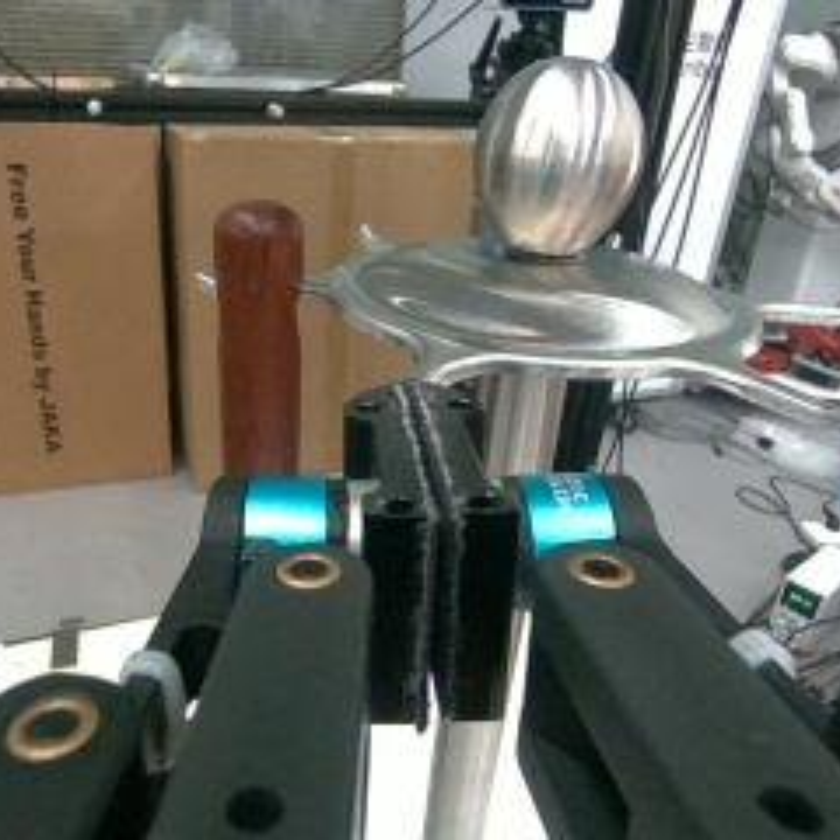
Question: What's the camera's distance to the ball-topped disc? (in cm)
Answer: The ball-topped disc sits 14.0 centimeters from the camera.

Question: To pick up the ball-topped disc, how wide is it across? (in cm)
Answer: The real width of the ball-topped disc is roughly 3.0 centimeters.

